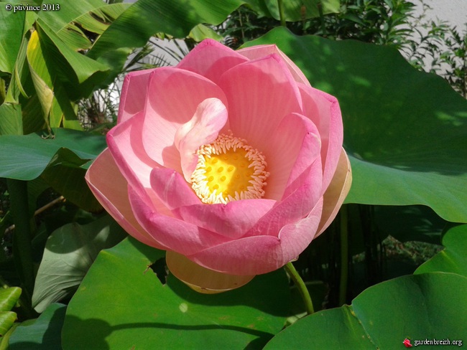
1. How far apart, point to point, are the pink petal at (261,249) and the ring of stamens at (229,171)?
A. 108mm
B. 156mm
A.
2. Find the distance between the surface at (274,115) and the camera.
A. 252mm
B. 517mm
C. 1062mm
B.
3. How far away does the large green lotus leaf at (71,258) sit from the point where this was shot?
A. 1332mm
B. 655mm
B.
